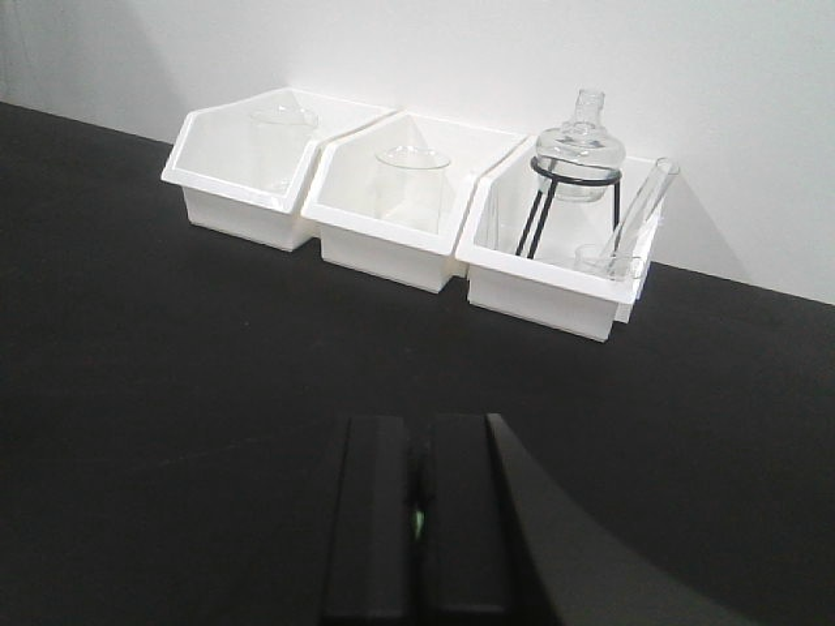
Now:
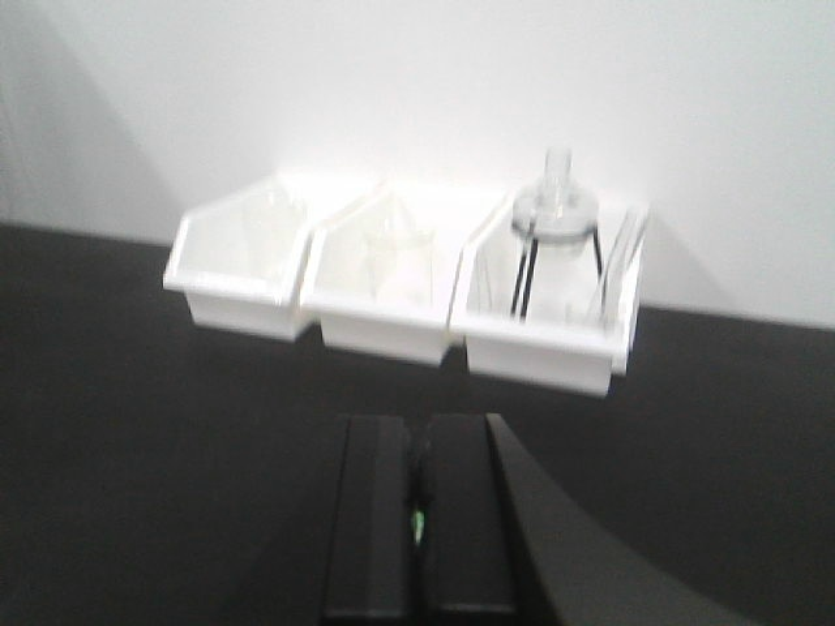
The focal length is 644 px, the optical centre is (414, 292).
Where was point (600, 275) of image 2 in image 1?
[616, 226]
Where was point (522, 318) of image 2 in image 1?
[529, 258]
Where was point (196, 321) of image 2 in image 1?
[191, 220]
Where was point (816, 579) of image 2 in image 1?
[795, 548]
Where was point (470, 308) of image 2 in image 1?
[477, 242]
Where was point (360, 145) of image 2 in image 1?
[382, 60]
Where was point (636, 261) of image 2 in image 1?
[655, 216]
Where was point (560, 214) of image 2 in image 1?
[584, 158]
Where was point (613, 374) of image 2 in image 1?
[615, 323]
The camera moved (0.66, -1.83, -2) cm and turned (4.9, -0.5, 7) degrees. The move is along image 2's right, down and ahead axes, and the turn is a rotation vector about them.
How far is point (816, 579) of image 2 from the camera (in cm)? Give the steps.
Match in image 1: (795, 548)
Lens distortion: small
Without the rotation = (795, 548) rotated by (-4.9, 0.5, -7) degrees = (850, 564)
Shift in x = 850 − 816 = 34 px
Pixels from centre = 850 − 414 = 436 px
Depth = (focal length × move right − pixels from centre × move ahead) ÷ shift = (644 × 0.66 − 436 × (-2)) ÷ 34 = (425.04 − (-872)) ÷ 34 = 1297.04 ÷ 34 = 38.1 cm
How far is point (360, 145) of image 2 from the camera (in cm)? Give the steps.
Match in image 1: (382, 60)
Lens distortion: small
Without the rotation = (382, 60) rotated by (-4.9, 0.5, -7) degrees = (364, 126)
Shift in y = 126 − 145 = -19 px
Pixels from centre = 126 − 292 = -166 px
Depth = (focal length × move down − pixels from centre × move ahead) ÷ shift = (644 × (-1.83) − (-166) × (-2)) ÷ (-19) = (-1178.52 − 332) ÷ (-19) = -1510.52 ÷ (-19) = 79.5 cm
